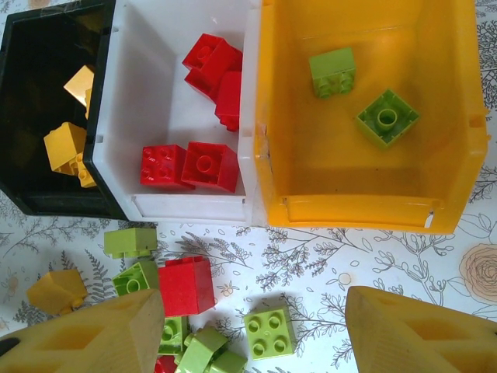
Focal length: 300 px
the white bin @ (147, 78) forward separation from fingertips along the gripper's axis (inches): 8.2
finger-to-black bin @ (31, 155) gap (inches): 11.6
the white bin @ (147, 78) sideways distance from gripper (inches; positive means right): -3.5
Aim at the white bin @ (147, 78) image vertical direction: up
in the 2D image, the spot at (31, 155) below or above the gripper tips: above
